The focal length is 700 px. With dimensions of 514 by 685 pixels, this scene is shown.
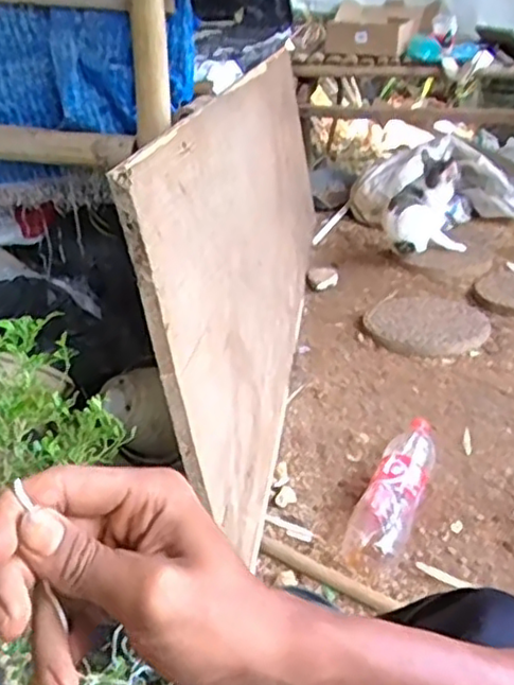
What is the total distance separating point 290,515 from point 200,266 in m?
0.488

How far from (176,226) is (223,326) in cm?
21.3

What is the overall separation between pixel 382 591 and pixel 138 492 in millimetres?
843

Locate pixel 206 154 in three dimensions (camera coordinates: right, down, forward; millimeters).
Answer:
(-72, -265, 978)

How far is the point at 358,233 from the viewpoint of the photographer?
2406 mm

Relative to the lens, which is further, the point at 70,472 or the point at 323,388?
the point at 323,388

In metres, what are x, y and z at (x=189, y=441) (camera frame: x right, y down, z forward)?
(-0.076, 0.112, 0.796)

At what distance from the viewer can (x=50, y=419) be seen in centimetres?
64.3

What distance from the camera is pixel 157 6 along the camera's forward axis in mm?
1089

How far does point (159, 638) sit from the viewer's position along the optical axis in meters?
0.257

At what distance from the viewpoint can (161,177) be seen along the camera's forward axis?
2.520ft

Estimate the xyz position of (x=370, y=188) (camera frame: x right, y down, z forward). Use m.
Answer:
(0.399, -0.542, 2.425)

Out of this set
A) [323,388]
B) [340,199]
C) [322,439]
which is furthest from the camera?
[340,199]

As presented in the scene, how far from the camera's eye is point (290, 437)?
133.5cm

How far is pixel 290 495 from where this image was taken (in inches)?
47.14

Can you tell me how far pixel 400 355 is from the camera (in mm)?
1576

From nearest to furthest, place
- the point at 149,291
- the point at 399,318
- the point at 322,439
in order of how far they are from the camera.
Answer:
1. the point at 149,291
2. the point at 322,439
3. the point at 399,318

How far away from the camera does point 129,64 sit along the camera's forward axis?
3.780 ft

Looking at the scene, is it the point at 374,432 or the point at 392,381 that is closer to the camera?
the point at 374,432

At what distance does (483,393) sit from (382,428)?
239 millimetres

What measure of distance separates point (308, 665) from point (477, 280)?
181.5cm

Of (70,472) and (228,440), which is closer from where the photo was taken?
(70,472)

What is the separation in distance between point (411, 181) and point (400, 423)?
1.086 meters
